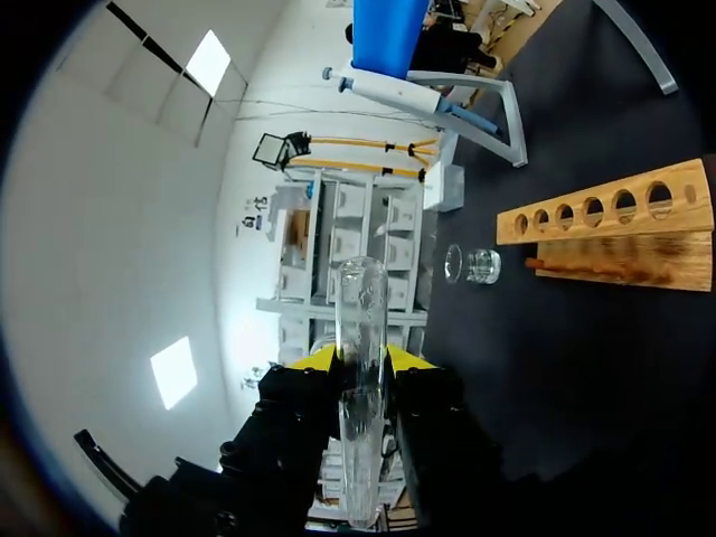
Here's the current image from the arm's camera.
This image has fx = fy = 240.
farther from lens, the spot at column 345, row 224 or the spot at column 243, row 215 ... spot at column 243, row 215
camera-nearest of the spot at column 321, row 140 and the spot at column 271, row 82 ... spot at column 321, row 140
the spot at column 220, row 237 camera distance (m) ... 2.32
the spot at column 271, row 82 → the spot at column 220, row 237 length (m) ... 2.06
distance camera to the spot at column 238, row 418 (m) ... 2.53
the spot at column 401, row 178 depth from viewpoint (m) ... 2.16
